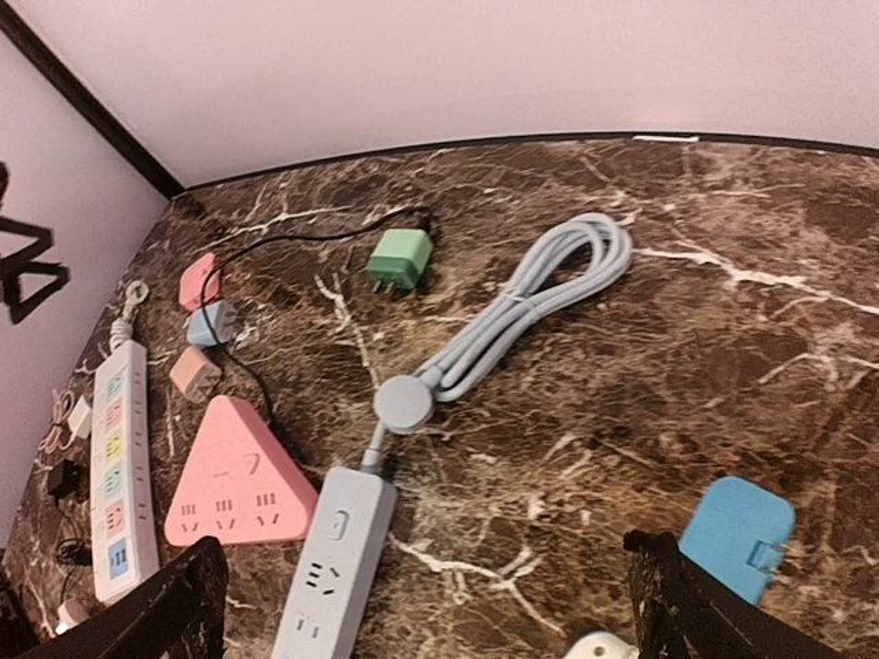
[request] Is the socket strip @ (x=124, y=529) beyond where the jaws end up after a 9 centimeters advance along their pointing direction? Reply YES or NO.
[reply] YES
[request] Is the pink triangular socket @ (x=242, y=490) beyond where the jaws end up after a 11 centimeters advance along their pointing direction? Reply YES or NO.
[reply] YES
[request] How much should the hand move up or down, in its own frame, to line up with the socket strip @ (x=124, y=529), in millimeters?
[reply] down 226 millimeters
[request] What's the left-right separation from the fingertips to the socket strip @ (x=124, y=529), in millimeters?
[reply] left 279 millimeters
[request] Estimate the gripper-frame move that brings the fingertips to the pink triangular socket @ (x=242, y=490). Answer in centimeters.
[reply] left 13.3 centimeters / down 14.9 centimeters / forward 16.5 centimeters
